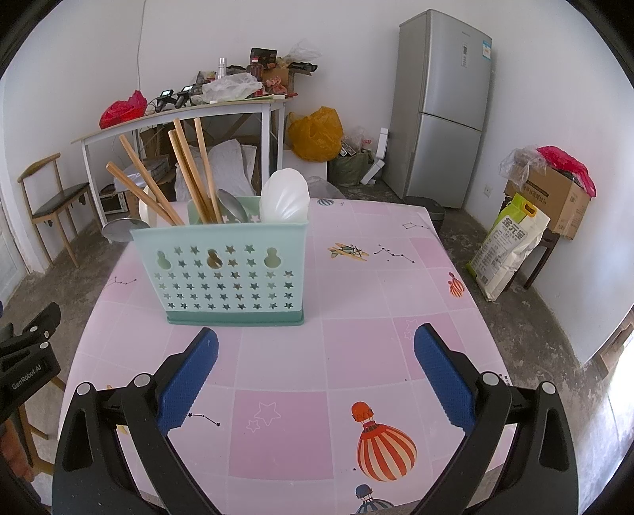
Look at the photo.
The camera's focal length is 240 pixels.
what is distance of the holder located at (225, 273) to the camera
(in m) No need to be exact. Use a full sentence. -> The range from the camera to the holder located at (225, 273) is 0.24 metres.
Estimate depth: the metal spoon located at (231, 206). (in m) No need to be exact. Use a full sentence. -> The z-distance from the camera to the metal spoon located at (231, 206) is 0.23 metres.
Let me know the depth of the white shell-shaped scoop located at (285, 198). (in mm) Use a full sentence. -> In camera coordinates, the white shell-shaped scoop located at (285, 198) has a depth of 217 millimetres.
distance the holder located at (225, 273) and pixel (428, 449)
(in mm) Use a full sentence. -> A straight line from the holder located at (225, 273) to pixel (428, 449) would be 282 millimetres long.
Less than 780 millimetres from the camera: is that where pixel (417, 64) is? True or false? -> false
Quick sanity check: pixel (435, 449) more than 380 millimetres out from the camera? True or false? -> false
